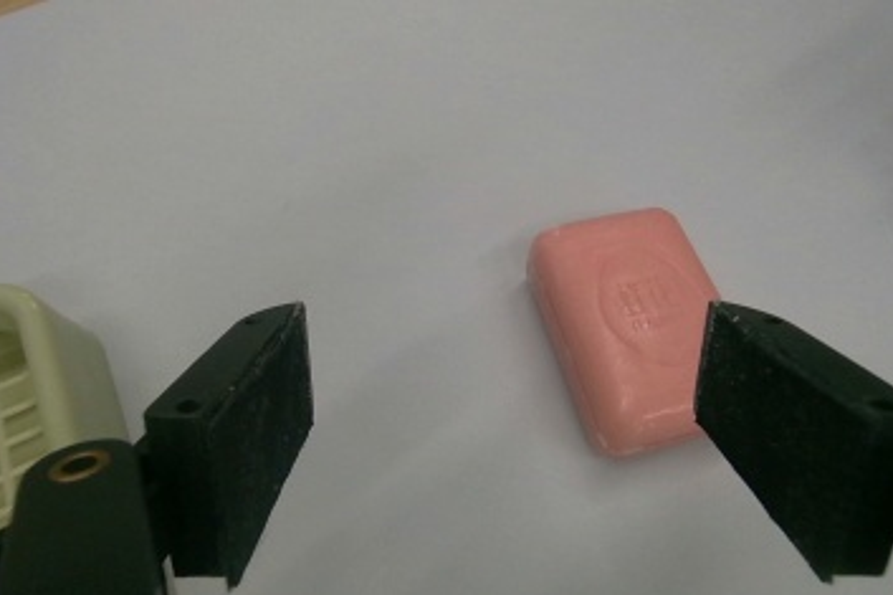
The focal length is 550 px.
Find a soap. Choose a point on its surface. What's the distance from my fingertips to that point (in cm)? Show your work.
Where the fingertips would meet: pixel (494, 340), depth ≈ 11.4 cm
Soap: pixel (626, 327), depth ≈ 16.7 cm
Forward = object depth - fingertip depth = 16.7 - 11.4 = 5.3 cm
Right of the fingertips ≈ 4.4 cm
Down from the fingertips ≈ 0.0 cm
Straight-line distance = √(forward² + right² + down²) = √(5.3² + 4.4² + 0.0²) = 6.9 cm
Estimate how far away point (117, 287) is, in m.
0.20
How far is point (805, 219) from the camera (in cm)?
22.3
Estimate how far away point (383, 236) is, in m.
0.21
